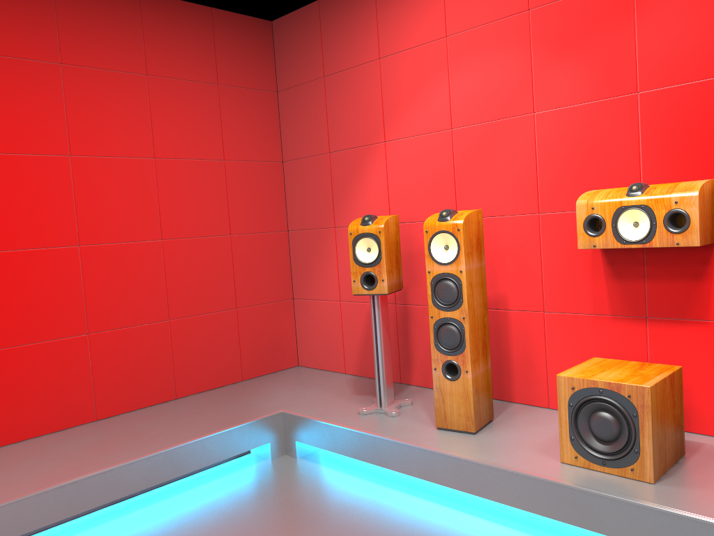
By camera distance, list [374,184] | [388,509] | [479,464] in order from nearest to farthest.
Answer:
[479,464], [388,509], [374,184]

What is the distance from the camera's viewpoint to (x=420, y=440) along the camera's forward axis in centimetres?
285

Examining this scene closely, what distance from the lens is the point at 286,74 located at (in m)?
4.36

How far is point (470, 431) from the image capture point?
288 centimetres

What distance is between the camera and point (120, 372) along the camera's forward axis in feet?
11.9

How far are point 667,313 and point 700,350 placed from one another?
199mm

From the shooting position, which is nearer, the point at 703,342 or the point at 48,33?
the point at 703,342

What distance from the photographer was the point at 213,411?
3.56 metres

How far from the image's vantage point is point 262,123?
436 centimetres

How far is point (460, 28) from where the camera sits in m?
3.33

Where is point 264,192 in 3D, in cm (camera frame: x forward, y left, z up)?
(436, 65, 53)

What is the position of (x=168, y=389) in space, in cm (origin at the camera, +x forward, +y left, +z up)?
(384, 117, -75)

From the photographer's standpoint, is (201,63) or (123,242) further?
(201,63)

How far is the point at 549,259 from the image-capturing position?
3094mm

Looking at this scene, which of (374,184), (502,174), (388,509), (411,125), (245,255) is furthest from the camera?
(245,255)

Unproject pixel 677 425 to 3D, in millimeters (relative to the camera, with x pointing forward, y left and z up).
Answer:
(2409, -1248, -612)

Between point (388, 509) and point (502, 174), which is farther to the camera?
point (502, 174)

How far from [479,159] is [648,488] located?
71.2 inches

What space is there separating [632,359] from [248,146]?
2.77m

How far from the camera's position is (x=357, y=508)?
109 inches

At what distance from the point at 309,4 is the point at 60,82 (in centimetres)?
167

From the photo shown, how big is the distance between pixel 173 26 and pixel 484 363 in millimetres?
2786

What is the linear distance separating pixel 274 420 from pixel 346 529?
974 mm
